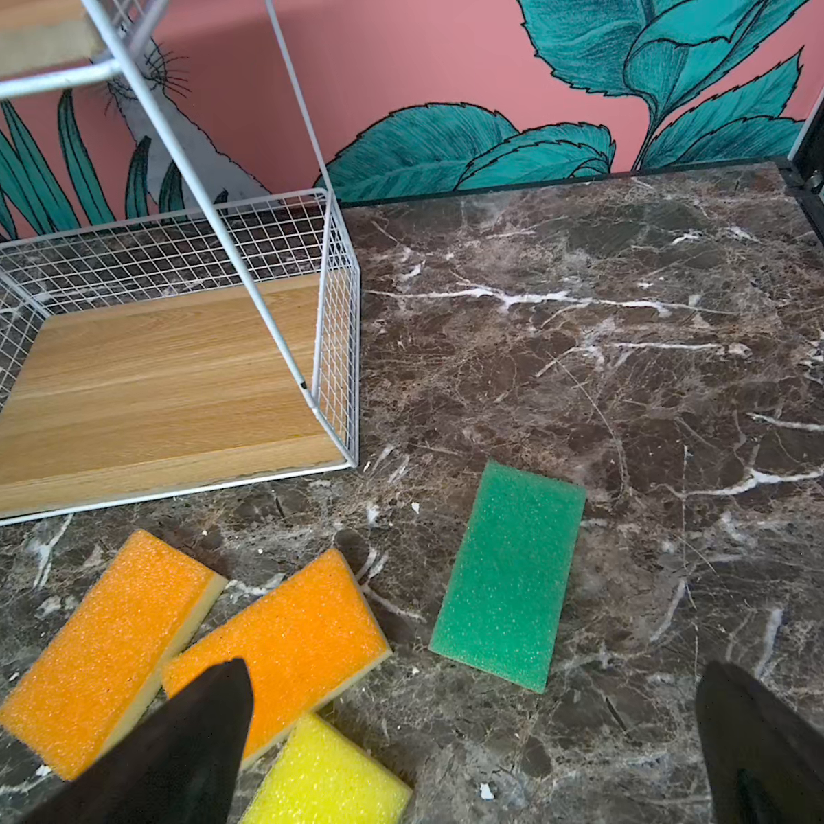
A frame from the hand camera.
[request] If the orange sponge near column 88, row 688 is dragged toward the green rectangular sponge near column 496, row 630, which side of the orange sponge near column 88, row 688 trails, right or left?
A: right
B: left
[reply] B
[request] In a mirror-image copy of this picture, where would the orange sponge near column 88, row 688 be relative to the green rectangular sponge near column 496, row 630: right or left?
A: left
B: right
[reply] B
